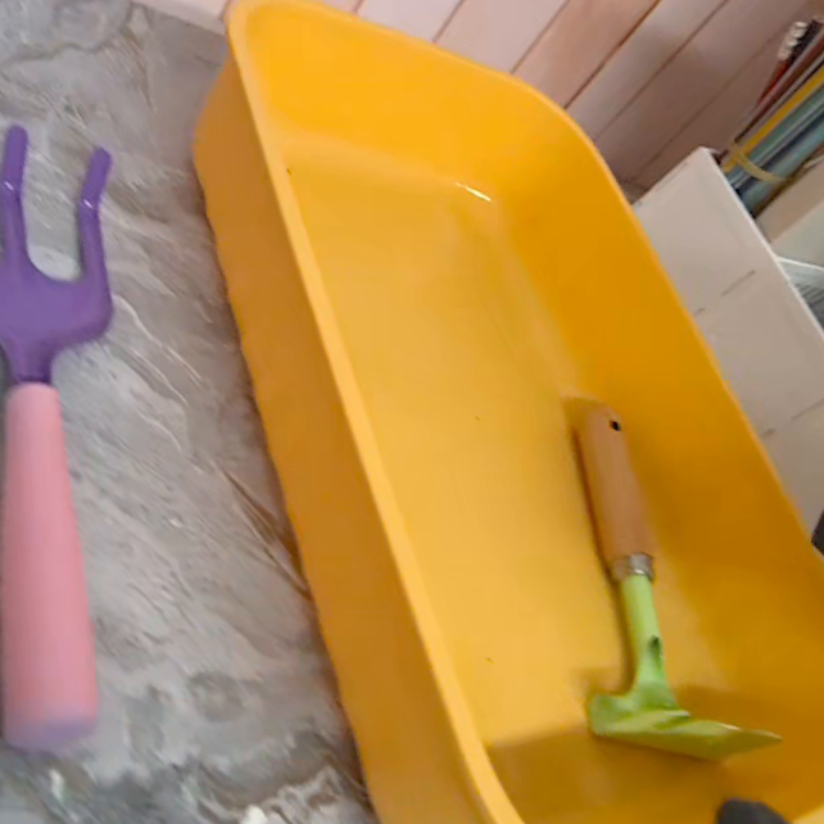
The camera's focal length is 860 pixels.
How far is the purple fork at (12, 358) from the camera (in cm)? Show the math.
Actual size ≈ 20.5 cm
Opposite edges: (11, 127), (16, 747)
Size in pixels = √((16 - 11)² + (747 - 127)²) = 620 px
Distance = focal length · actual size / size in pixels = 860 · 20.5 / 620 = 28.4 cm
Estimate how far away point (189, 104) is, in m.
0.425
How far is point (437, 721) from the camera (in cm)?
23.7
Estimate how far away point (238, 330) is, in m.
0.362
